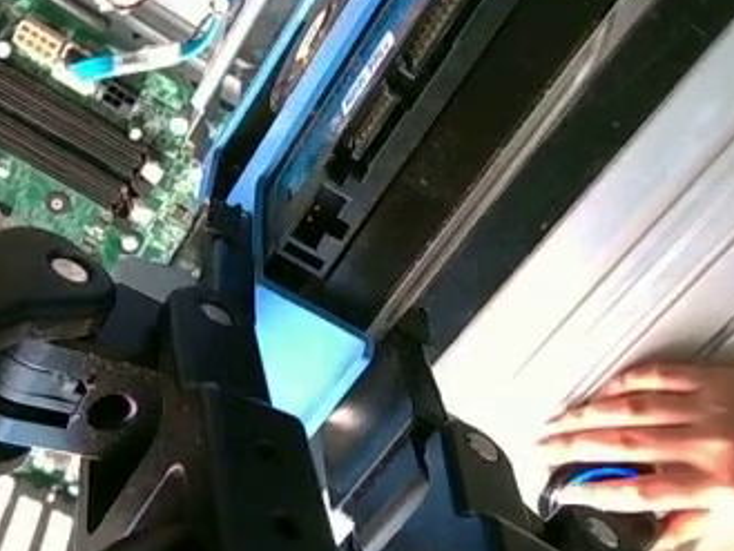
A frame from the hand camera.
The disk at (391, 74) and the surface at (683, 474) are 15.2 in apart.
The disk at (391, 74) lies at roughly 5.6 in from the camera.
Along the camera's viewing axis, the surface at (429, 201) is 5.8 in out.
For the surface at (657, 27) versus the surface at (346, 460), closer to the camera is the surface at (346, 460).
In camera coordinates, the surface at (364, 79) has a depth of 5.6 in.
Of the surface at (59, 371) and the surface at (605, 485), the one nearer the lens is the surface at (59, 371).
